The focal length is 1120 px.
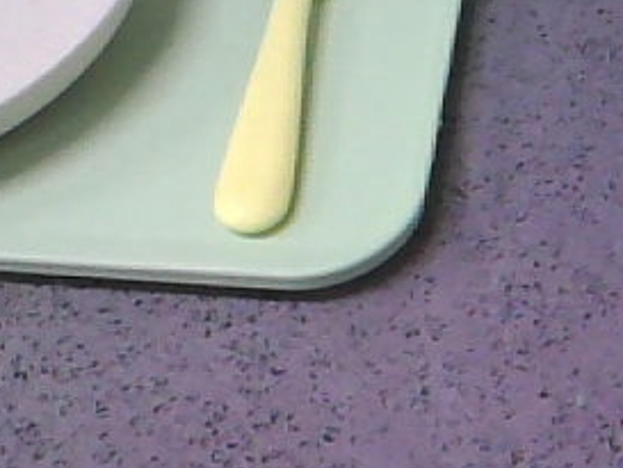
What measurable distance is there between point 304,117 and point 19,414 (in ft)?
0.41

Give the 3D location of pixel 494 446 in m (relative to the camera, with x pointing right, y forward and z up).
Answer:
(0.045, 0.271, -0.052)

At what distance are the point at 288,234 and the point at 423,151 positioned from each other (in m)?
0.04

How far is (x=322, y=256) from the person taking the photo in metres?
0.31

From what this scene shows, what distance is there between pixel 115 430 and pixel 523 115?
15.3 cm

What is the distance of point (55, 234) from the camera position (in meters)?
0.34

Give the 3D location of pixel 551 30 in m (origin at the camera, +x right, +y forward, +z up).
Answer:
(0.078, 0.366, 0.066)

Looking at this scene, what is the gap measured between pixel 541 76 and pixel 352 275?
10.1 centimetres

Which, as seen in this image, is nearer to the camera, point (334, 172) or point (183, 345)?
point (183, 345)

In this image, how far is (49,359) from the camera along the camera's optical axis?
1.018 feet

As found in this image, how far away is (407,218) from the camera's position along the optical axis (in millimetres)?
305

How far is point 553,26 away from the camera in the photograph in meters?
0.37

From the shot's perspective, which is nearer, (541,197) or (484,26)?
(541,197)

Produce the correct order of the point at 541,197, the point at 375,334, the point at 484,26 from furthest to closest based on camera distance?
1. the point at 484,26
2. the point at 541,197
3. the point at 375,334

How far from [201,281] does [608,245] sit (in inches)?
4.40

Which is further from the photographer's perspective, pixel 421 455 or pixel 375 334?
pixel 375 334

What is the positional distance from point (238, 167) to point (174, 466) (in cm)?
9.4

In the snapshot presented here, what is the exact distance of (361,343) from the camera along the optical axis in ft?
0.97

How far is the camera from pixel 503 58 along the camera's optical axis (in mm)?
361

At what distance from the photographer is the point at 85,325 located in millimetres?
316

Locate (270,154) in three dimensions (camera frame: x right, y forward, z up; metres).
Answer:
(-0.012, 0.334, 0.023)

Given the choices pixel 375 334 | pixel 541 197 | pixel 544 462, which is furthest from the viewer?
pixel 541 197

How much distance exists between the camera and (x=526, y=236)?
312 millimetres
